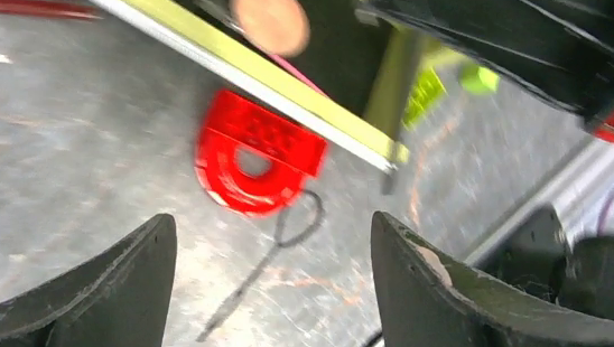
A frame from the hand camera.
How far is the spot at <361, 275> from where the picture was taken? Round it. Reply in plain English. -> The spot at <361, 275> is at a depth of 0.43 meters.
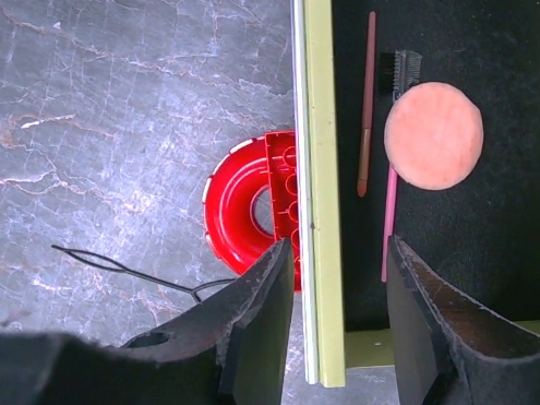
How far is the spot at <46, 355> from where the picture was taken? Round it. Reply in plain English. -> The spot at <46, 355> is at a depth of 0.04 meters.
